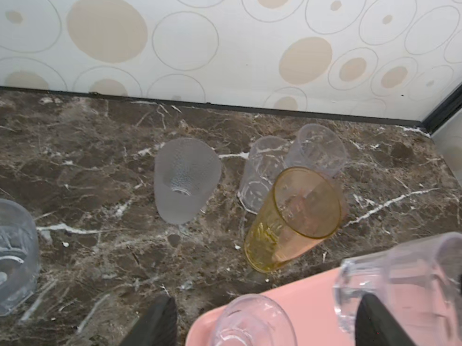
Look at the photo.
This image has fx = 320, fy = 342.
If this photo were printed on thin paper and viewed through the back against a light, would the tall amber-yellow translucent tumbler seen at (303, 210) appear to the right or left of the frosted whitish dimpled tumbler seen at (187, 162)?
left

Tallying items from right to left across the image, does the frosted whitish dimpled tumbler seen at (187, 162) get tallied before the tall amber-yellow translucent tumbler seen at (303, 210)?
no

